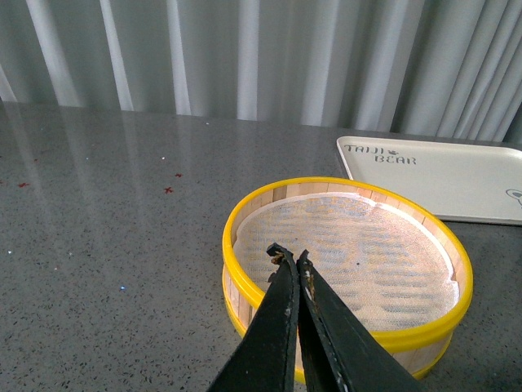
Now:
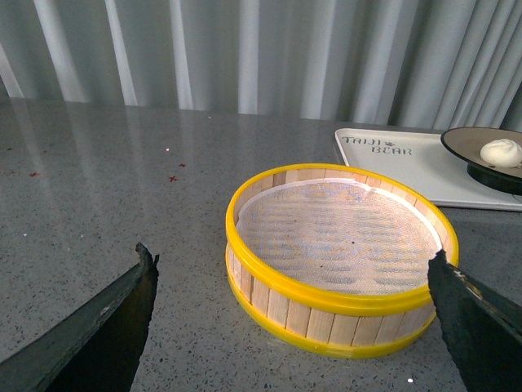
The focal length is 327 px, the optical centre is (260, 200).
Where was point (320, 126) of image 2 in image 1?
[322, 134]
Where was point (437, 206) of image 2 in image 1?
[445, 222]
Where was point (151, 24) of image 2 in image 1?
[148, 28]
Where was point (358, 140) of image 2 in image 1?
[360, 148]
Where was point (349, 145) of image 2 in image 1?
[351, 154]
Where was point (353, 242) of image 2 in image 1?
[358, 263]
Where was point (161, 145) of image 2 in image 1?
[157, 153]
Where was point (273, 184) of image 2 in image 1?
[273, 199]
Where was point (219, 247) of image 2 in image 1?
[216, 266]
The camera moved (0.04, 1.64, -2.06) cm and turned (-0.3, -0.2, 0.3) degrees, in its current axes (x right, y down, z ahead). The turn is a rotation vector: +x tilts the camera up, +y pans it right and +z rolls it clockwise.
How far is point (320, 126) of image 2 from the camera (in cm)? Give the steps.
Same point in image 1: (322, 134)
Lens distortion: small
Corrected for the turn = (322, 134) rotated by (0.3, 0.2, -0.3) degrees = (323, 132)
Parallax in y = 132 - 126 = 6 px, too small to triangulate
Depth by eye: about 72.4 cm
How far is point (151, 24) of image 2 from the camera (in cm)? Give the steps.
Same point in image 1: (148, 28)
Lens distortion: small
Corrected for the turn = (148, 28) rotated by (0.3, 0.2, -0.3) degrees = (148, 27)
Parallax in x = 148 - 151 = -3 px, too small to triangulate
Depth by eye: about 70.9 cm
